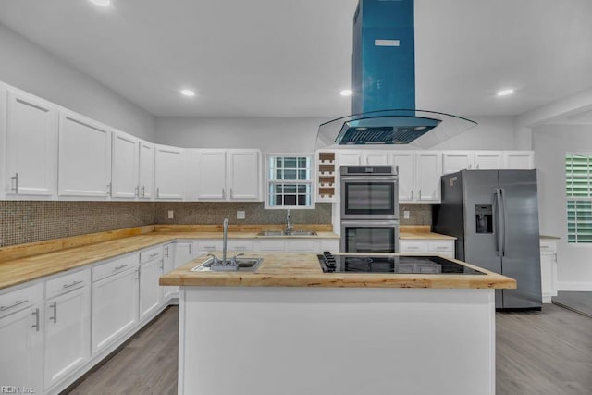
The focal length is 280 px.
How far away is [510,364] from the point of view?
2412 millimetres

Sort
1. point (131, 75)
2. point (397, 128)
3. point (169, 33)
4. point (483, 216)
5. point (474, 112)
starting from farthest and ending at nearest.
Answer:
point (474, 112) > point (483, 216) > point (131, 75) > point (169, 33) > point (397, 128)

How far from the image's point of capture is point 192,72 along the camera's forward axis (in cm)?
296

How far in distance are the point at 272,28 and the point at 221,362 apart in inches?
94.8

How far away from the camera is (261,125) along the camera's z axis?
453 cm

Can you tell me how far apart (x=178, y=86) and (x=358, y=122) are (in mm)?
2483

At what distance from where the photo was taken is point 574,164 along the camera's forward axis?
4578 millimetres

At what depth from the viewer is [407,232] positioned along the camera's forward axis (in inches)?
174

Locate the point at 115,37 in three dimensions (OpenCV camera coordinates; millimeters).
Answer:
(-1512, -1338, 2342)

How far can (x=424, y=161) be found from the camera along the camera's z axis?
4.16 meters

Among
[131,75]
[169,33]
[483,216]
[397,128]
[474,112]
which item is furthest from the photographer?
[474,112]

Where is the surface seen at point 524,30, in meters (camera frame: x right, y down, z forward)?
(1.83, -1.34, 2.24)

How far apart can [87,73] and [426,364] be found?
4.03m

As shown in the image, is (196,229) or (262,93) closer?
(262,93)

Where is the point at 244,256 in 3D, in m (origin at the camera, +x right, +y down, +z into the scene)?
(-0.41, 0.47, 2.21)

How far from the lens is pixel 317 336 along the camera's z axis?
1685 millimetres

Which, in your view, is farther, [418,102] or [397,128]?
[418,102]

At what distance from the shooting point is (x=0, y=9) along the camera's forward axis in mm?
2010

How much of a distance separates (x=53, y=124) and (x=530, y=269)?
527cm

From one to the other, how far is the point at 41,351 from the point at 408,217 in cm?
443

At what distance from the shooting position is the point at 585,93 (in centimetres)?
345

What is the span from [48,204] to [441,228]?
476 centimetres

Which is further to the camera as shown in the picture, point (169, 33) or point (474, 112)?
point (474, 112)
